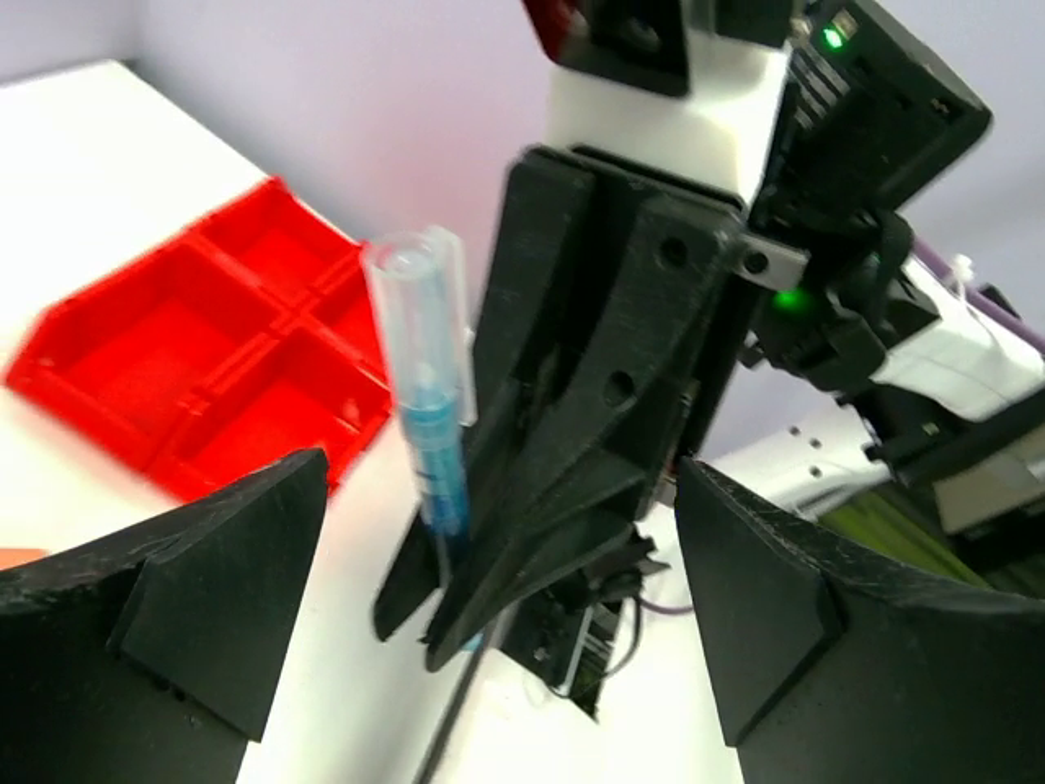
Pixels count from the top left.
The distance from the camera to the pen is 3.7 in.
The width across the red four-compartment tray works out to 9.5 in.
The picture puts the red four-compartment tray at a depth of 21.4 in.
